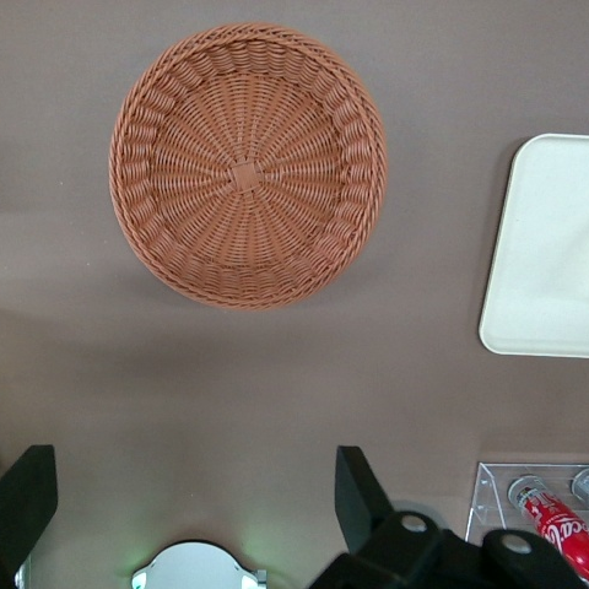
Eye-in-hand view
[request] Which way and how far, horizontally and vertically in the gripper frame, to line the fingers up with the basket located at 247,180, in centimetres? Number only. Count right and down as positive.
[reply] [+2.8, -12.4]
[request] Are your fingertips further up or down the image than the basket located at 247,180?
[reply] down
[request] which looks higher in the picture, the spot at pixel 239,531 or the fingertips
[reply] the fingertips
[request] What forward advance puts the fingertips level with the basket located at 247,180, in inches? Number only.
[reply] 16.2
